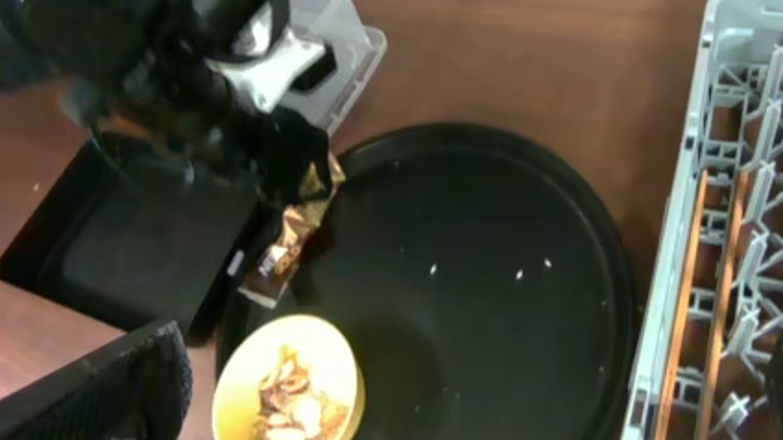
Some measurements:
### Is it a move to the right to line the TCP up with the black tray at (488, 330)?
yes

### How far does the hand need to go straight ahead to be even with the black tray at (488, 330)?
31.0 cm

